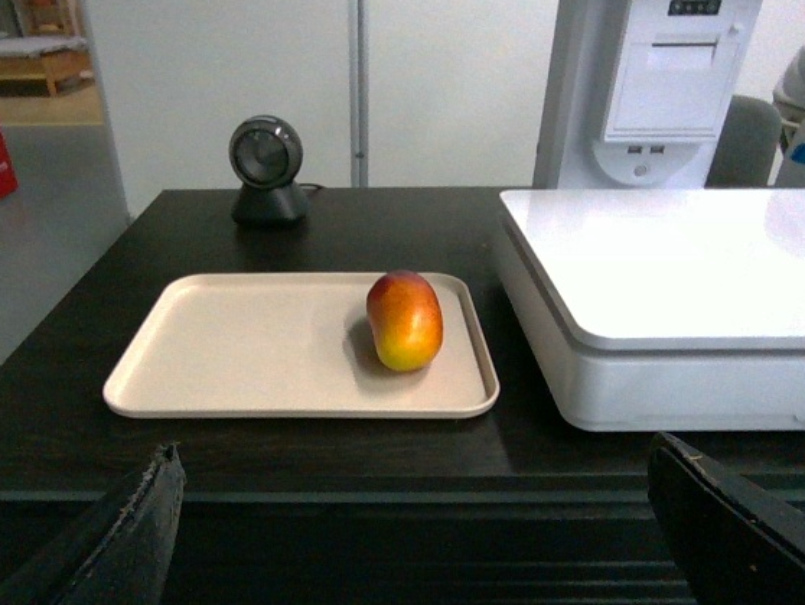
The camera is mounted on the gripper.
- In the direction the gripper is pointing, how far off is the dark red mango, in m? Digits only.
= 0.315
- what sideways move puts the gripper in line with the flat beige tray, in m?
= left: 0.091
- What's the remaining forward stroke to the flat beige tray, in m? Digits only.
= 0.337
